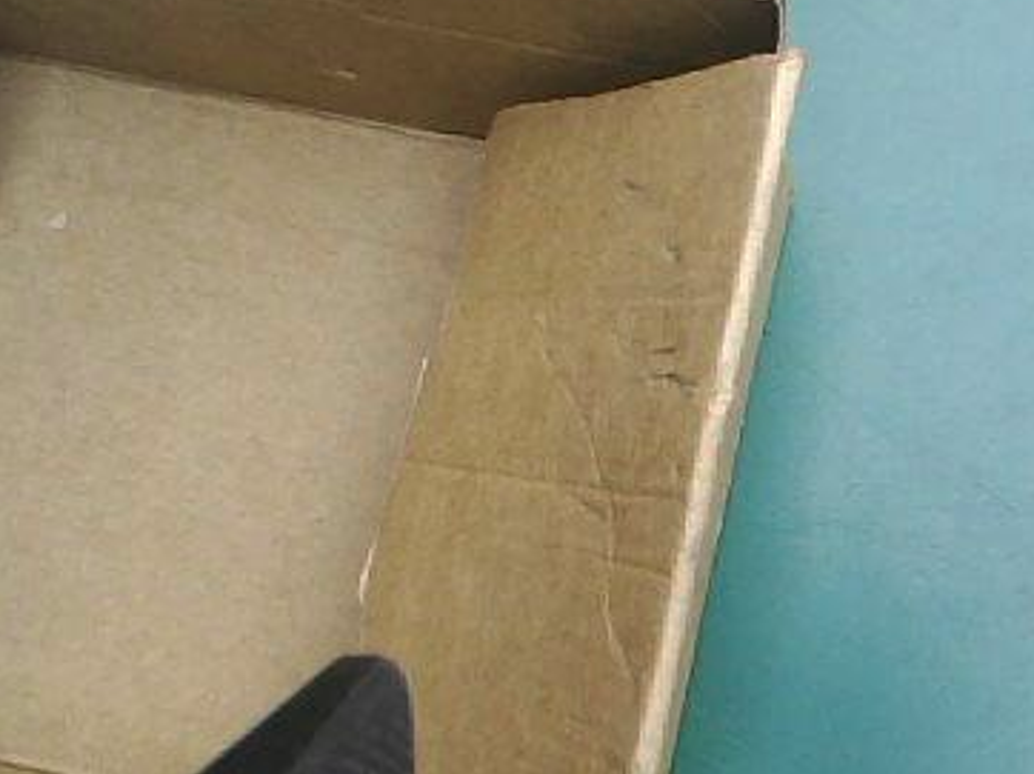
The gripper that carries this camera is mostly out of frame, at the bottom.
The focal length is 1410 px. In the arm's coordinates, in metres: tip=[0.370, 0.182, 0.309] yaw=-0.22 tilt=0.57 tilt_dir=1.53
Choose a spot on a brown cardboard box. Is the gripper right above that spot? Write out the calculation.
Brown cardboard box: pixel (335, 235)
Where the gripper would land: (827, 704)
Error right in the picture ≈ -0.125 m
Error up in the picture ≈ 0.116 m
Picture right, in the arm's axes = (cos(yaw), sin(yaw)) = (cos(-0.22), sin(-0.22)) = (0.976, -0.218)
Picture up, in the arm's axes = (-sin(yaw), cos(yaw)) = (0.218, 0.976)
Move = error right × picture right + error up × picture up = -0.125 × (0.976, -0.218) + 0.116 × (0.218, 0.976) = (-0.097, 0.140) m
Goal = tip + move = (0.370, 0.182) + (-0.097, 0.140) = (0.273, 0.322) m
Length of the move = √((-0.097)² + 0.140²) = 0.170 m
Lined up (within 0.02 m)? 0.170 ≥ 0.02, so no
